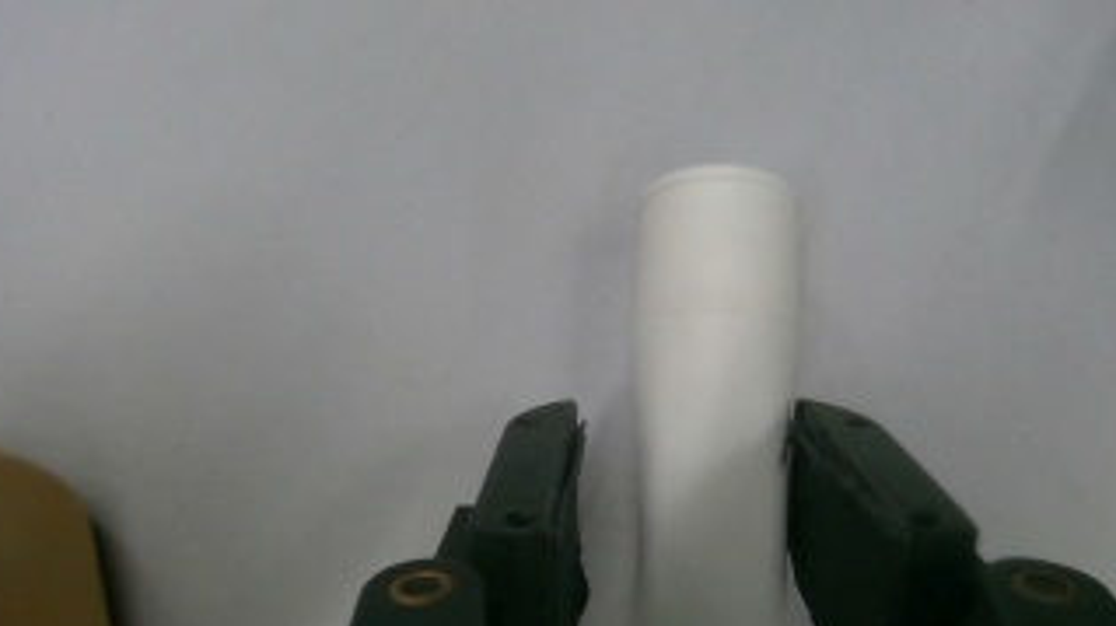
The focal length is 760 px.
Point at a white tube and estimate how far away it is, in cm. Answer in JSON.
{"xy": [722, 253], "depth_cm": 10.3}
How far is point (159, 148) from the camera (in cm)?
13.4
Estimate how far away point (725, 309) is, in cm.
10.2
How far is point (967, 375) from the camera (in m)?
0.122
